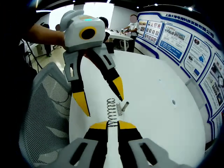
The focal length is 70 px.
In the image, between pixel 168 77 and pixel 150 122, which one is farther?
pixel 168 77

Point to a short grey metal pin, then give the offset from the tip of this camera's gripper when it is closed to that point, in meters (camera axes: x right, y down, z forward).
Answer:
(125, 105), offset (0.039, 0.007, 0.134)

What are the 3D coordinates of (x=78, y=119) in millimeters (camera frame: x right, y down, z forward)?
(-128, 120, 230)

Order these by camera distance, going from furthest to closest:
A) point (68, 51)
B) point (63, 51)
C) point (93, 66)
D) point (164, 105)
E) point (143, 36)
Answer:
point (143, 36) → point (63, 51) → point (93, 66) → point (164, 105) → point (68, 51)

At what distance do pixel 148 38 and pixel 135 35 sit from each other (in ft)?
3.506

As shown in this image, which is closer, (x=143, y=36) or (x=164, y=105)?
(x=164, y=105)

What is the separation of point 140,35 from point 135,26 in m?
1.608

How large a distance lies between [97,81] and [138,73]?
0.980 feet

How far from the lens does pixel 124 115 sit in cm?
27.8

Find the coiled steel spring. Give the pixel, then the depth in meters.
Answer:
(111, 111), 0.279 meters

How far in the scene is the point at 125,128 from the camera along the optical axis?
0.083 m

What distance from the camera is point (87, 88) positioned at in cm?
33.6

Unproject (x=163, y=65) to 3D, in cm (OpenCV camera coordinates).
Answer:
(66.9, -28.7, 79.8)

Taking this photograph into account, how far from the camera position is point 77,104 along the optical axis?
270mm

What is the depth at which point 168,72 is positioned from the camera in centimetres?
67.8

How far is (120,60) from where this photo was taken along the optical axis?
58.8 cm

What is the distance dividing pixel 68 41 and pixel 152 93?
1.463 feet

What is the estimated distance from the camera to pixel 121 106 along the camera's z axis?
30.4 cm

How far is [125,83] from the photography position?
0.407m
